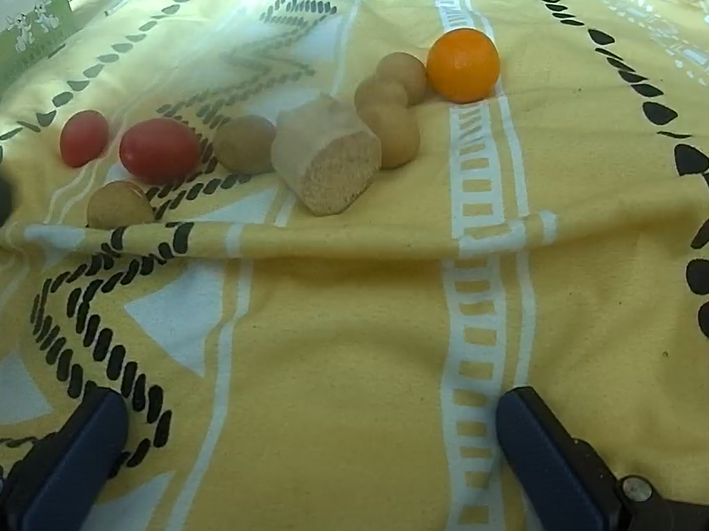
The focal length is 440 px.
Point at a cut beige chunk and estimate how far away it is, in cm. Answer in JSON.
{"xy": [329, 165], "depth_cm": 12.8}
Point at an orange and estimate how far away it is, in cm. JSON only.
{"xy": [463, 65], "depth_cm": 16.4}
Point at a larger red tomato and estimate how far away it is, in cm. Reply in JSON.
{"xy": [159, 148], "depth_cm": 15.5}
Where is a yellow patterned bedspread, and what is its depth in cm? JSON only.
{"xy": [347, 379], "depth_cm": 10.1}
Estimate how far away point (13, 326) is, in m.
0.127
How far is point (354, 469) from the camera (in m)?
0.085
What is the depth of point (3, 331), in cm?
12.6
